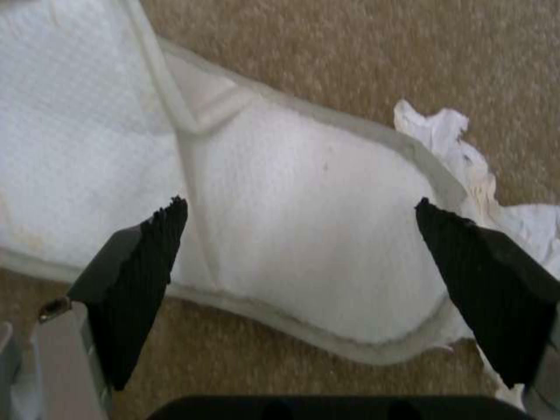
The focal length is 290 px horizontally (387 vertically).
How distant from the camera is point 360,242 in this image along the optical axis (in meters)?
0.133

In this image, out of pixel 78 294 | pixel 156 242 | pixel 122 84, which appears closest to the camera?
pixel 78 294

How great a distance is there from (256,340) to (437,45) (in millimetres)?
180

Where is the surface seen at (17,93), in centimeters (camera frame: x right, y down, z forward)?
(-11.4, -3.8, 12.3)

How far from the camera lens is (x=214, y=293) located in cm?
13.9

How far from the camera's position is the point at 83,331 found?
65mm

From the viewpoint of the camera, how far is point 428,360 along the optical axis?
5.57 inches

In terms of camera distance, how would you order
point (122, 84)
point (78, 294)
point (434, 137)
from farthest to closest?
1. point (434, 137)
2. point (122, 84)
3. point (78, 294)

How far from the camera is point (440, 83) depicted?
17.9 cm

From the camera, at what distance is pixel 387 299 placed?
13.2 centimetres

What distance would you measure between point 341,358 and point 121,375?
10.0 cm

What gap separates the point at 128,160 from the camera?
0.132 metres

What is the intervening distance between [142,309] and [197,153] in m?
0.069

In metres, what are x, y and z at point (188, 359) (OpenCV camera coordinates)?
(-0.046, 0.055, 0.140)

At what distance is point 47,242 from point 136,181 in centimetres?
4.7

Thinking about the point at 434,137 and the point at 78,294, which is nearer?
the point at 78,294

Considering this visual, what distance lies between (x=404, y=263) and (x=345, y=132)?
0.056 metres

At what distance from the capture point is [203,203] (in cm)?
13.8

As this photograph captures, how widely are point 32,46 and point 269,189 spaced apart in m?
0.106

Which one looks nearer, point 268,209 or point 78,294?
point 78,294

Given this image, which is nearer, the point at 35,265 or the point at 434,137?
the point at 35,265

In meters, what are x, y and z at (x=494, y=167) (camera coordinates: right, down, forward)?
(0.128, -0.020, 0.169)

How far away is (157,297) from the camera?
3.81 inches
